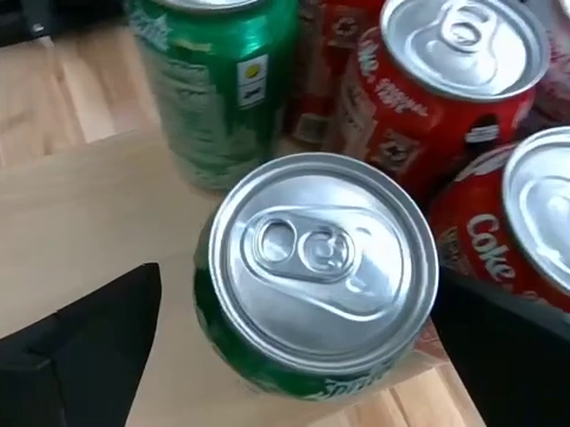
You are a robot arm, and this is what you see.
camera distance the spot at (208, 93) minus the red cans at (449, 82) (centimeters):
3
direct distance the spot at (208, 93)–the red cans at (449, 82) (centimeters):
8
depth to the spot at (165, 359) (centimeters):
19
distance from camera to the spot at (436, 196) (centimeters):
14
